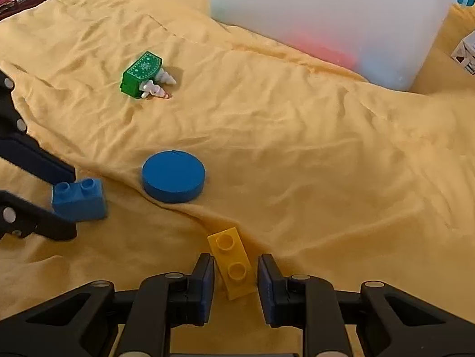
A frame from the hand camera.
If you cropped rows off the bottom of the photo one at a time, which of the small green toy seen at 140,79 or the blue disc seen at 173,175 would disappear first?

The blue disc.

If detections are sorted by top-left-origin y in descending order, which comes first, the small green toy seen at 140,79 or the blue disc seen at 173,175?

The blue disc.

